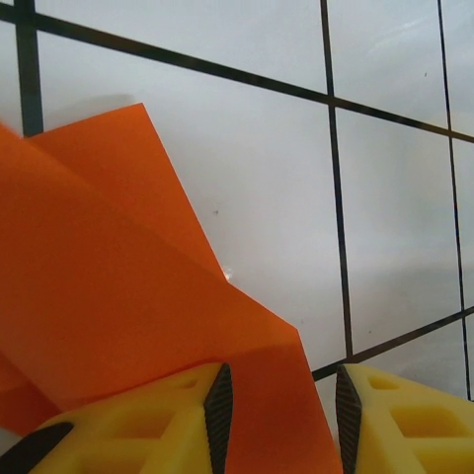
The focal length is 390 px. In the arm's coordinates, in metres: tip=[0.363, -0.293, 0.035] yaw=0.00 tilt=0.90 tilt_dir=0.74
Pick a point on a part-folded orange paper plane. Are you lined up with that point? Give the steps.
Part-folded orange paper plane: pixel (99, 295)
Spot straight below the gripper: (268, 377)
Offset right in the image ≈ -0.039 m
Offset up in the image ≈ 0.021 m
Image right, in the arm's axes = (cos(yaw), sin(yaw)) = (cos(0.00), sin(0.00)) = (1.000, 0.000)
Image up, in the arm's axes = (-sin(yaw), cos(yaw)) = (0.000, 1.000)
Move = offset right * image right + offset up * image up = -0.039 * (1.000, 0.000) + 0.021 * (0.000, 1.000) = (-0.039, 0.021) m
Target = tip + move = (0.363, -0.293) + (-0.039, 0.021) = (0.324, -0.272) m
Distance to move = sqrt((-0.039)^2 + 0.021^2) = 0.044 m
Lined up (within 0.02 m)? 0.044 >= 0.02, so no
